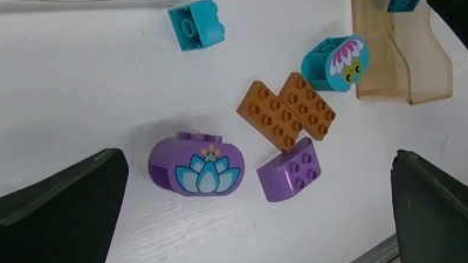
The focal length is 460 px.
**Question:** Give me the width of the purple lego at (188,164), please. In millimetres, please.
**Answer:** I'd estimate 43 mm.

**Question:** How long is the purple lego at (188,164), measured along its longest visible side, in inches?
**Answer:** I'd guess 2.7 in.

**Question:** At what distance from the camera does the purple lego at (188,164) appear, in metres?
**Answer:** Maybe 0.311 m.

